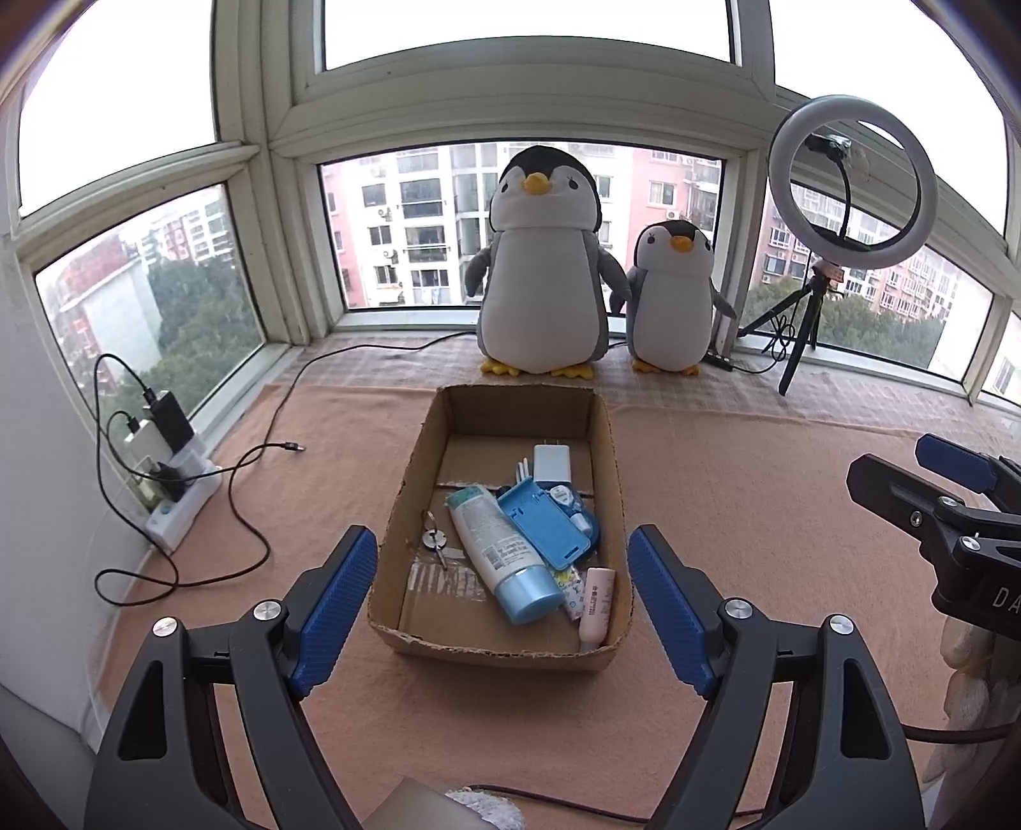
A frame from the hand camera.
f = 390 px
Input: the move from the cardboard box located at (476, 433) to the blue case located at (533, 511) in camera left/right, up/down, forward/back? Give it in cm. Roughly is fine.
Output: 5 centimetres right, then 6 centimetres down, then 12 centimetres back
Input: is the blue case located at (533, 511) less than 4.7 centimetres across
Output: yes
